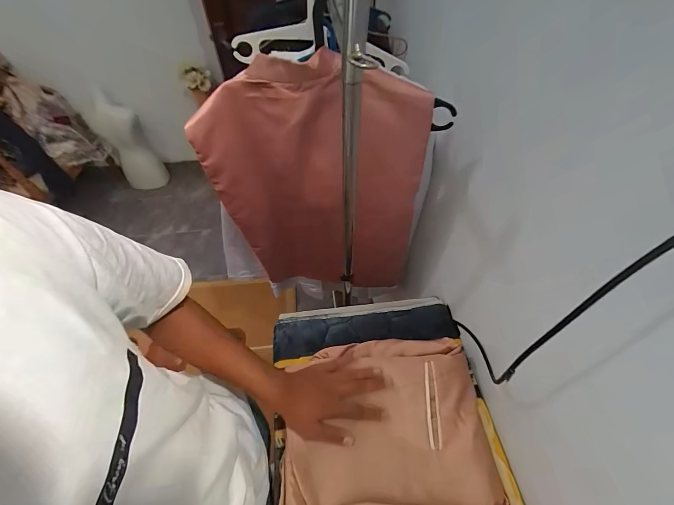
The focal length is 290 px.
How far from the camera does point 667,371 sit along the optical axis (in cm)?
37.6

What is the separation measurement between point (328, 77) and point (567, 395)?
0.594 metres

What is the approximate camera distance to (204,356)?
0.447 m

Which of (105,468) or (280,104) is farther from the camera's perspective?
(280,104)

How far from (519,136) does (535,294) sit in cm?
37.1

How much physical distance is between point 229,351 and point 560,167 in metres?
0.809

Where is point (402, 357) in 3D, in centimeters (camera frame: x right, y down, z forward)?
(12.4, 19.8, 54.7)

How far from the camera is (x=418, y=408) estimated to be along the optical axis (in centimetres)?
50.8

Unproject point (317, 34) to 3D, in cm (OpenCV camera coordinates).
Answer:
(-3.7, -42.1, 55.6)

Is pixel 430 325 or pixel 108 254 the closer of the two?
pixel 108 254

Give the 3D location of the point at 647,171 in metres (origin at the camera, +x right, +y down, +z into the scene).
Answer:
(0.708, -0.186, 0.658)

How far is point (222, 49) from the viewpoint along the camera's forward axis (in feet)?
5.316

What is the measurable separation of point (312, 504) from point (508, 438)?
0.317m

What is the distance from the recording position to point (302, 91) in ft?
1.577

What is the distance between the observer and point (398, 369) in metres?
0.537

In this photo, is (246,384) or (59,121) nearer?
(246,384)

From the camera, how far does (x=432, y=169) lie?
654 millimetres

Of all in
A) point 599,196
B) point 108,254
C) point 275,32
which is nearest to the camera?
point 108,254

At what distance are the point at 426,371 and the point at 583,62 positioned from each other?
0.639 metres

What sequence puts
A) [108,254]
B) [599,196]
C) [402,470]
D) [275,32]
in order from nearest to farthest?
[108,254] < [402,470] < [275,32] < [599,196]

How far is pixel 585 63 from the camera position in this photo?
537 mm

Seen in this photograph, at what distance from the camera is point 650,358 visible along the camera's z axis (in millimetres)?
389

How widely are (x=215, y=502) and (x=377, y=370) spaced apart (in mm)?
304
